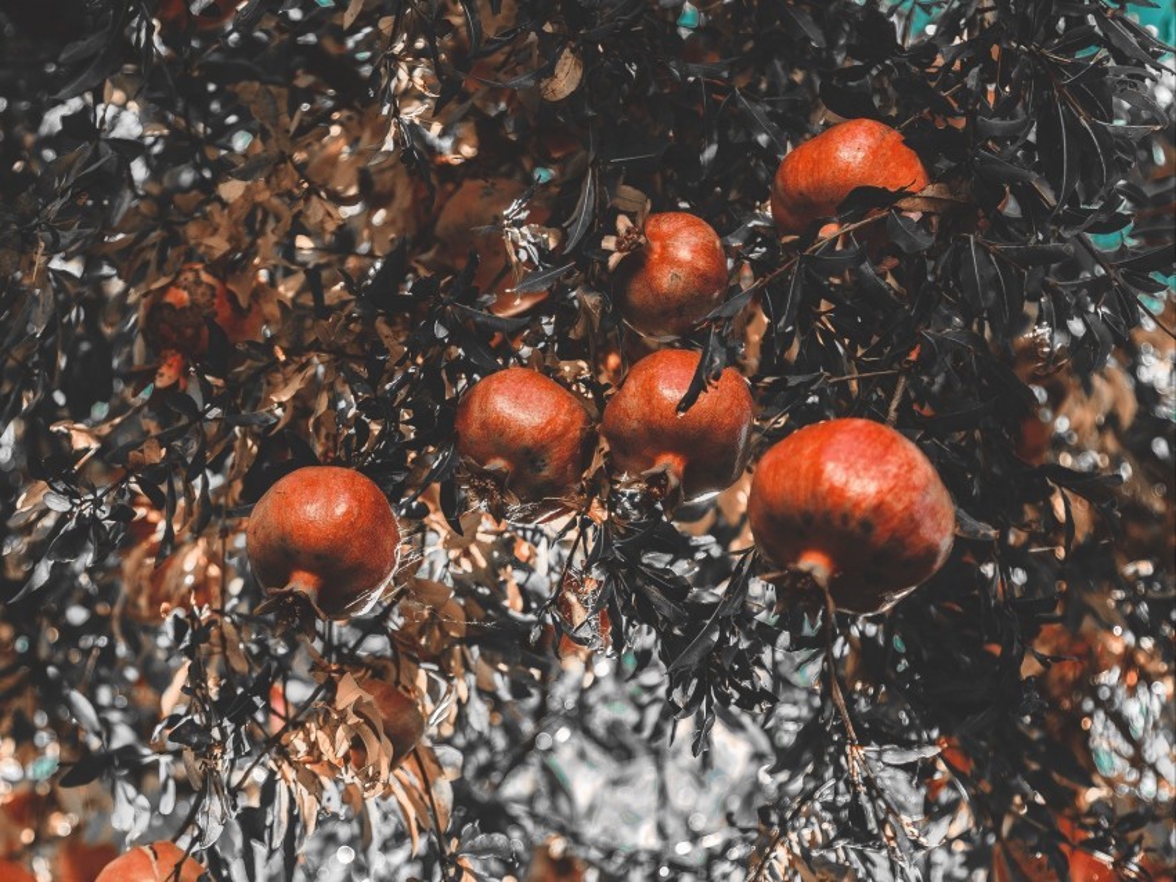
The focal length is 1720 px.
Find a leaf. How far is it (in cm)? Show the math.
Location: (902, 754)
Opposite edges: (869, 755), (941, 749)
Size in the image = √((941 − 869)² + (755 − 749)²) = 72 px
Actual size ≈ 3.9 cm
Depth = focal length × actual size / size in the image = 1720 × 3.9 / 72 = 93.2 cm
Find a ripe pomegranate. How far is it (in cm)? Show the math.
Location: (852, 510)
Opposite edges: (761, 463), (947, 557)
Size in the image = √((947 − 761)² + (557 − 463)²) = 208 px
Actual size ≈ 8.8 cm
Depth = focal length × actual size / size in the image = 1720 × 8.8 / 208 = 72.8 cm
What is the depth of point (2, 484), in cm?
123.7
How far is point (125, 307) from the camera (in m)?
1.132
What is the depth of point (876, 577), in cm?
73.5
